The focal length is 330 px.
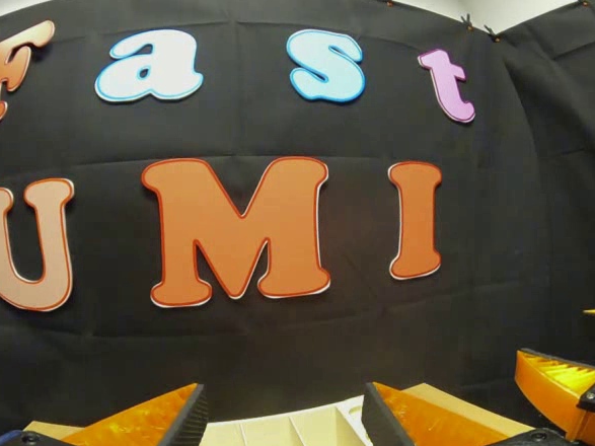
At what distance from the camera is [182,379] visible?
0.62 metres

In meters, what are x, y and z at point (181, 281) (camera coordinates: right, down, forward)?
(-0.231, 0.132, 0.609)

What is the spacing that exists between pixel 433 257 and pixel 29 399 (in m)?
1.17

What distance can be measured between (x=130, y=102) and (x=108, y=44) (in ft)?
0.70

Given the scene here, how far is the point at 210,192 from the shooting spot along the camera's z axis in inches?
24.62

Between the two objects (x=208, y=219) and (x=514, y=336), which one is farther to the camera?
(x=514, y=336)

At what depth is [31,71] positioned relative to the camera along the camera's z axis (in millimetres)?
508

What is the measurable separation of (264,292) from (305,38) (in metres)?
0.71

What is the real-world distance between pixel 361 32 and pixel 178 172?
0.66m

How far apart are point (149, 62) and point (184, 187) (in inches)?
13.97

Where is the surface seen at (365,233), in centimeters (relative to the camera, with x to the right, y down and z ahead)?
(15.8, 2.7, 73.7)

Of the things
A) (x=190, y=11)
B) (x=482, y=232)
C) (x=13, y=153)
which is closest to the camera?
(x=13, y=153)

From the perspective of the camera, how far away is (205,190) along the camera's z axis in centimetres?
62.3

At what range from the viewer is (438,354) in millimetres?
827

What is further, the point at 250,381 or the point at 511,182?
the point at 511,182

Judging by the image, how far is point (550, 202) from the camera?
97.2cm

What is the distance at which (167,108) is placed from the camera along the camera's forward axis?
611 mm

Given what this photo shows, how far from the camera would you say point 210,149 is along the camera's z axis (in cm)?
63.8

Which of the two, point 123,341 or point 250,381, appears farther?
point 250,381

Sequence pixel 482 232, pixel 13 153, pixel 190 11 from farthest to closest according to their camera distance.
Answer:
pixel 482 232 → pixel 190 11 → pixel 13 153

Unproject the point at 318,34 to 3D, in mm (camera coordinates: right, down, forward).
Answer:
(65, -556, 711)

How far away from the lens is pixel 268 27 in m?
0.68

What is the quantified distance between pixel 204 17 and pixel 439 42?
0.72m
